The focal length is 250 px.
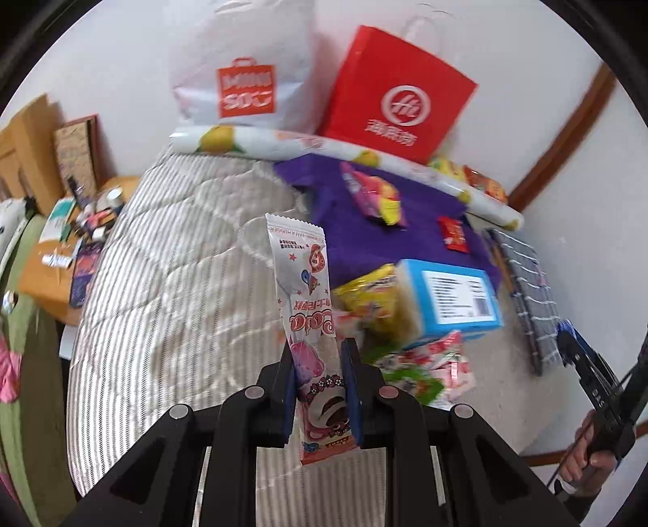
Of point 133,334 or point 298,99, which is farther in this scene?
point 298,99

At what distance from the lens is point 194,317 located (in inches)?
8.62

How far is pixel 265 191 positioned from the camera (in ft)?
1.107

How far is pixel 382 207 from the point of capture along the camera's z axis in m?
0.305

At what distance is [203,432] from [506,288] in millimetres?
558

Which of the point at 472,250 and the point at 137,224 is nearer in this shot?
the point at 137,224

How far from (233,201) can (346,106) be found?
0.843 ft

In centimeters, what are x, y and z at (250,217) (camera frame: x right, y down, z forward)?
(-8.9, -8.3, 30.5)

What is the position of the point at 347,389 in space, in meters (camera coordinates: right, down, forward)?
(0.011, 0.042, 0.090)

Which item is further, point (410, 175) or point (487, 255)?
point (410, 175)

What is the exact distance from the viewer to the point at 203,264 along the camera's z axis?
25.1 centimetres

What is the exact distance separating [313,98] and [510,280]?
1.708ft

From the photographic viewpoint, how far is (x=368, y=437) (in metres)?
0.061

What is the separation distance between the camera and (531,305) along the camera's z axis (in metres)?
0.356

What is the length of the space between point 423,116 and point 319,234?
1.382ft

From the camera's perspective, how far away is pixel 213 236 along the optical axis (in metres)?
0.274

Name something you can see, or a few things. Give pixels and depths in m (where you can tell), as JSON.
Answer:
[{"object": "long pink-and-white snack packet", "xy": [305, 296], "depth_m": 0.097}, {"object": "striped bed", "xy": [170, 292], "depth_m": 0.223}, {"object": "cluttered bedside table", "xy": [69, 247]}]

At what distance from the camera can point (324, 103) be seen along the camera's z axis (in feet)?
1.330
